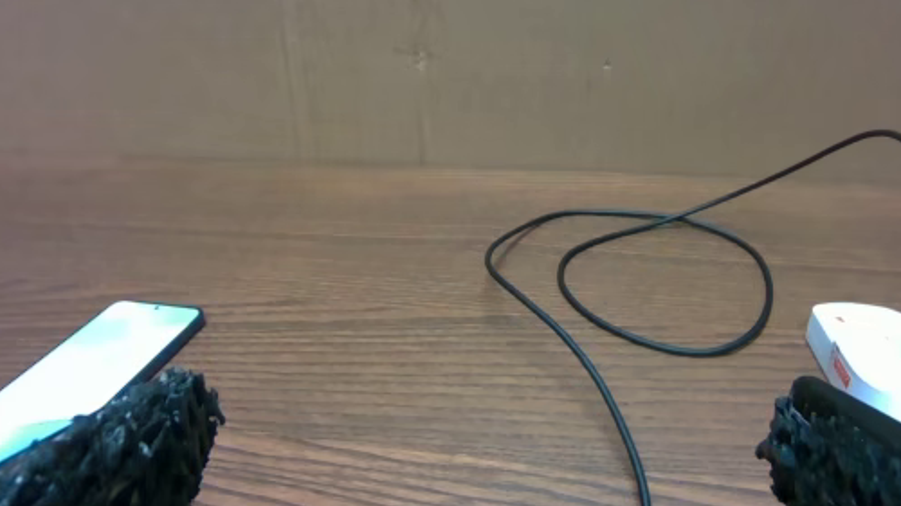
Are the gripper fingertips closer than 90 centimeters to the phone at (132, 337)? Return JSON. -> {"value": true}
